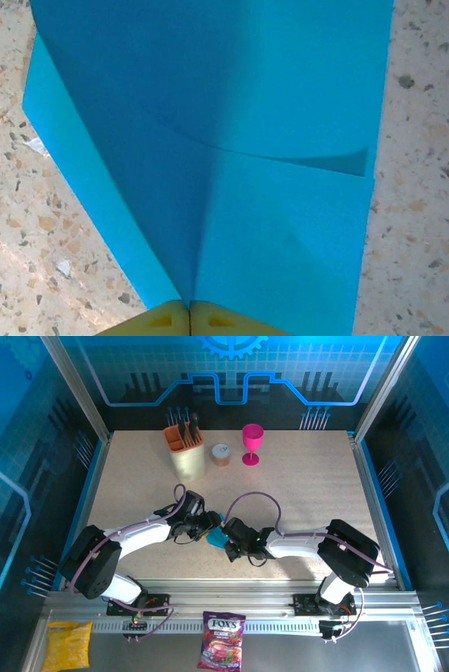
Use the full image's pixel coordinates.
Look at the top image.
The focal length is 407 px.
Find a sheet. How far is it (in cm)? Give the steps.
Location: (235, 75)
Endpoints: (41, 139), (376, 139)
Size in the image = 376 − 41 = 335 px
Real size ≈ 9.0 cm
Distance from the camera = focal length × real size / size in the image = 407 × 9.0 / 335 = 10.9 cm
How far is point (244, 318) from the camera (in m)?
0.08
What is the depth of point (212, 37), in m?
0.11
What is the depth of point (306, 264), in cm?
10.1
